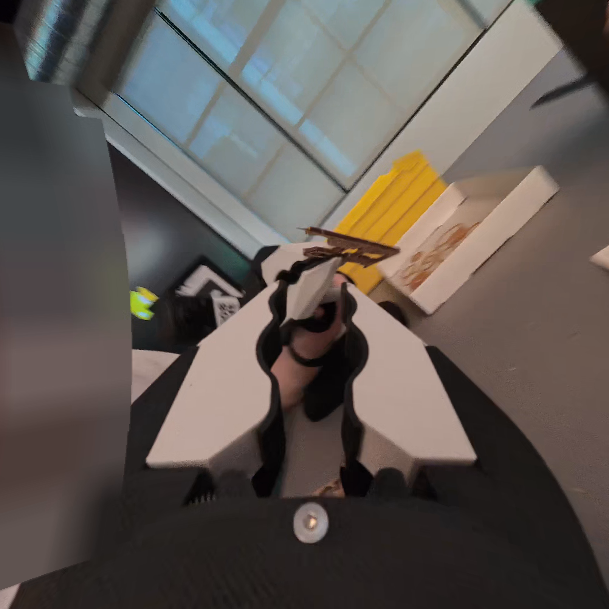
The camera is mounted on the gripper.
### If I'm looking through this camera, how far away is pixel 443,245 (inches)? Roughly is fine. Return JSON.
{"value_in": 16}

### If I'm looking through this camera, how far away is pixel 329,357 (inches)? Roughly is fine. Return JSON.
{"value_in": 17}

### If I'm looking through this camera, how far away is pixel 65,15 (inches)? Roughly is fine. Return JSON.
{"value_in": 75}

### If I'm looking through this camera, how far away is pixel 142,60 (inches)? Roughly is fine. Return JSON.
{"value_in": 103}

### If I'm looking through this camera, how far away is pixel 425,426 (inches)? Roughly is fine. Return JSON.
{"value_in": 3}

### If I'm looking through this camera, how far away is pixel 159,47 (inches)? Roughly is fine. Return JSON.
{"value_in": 101}

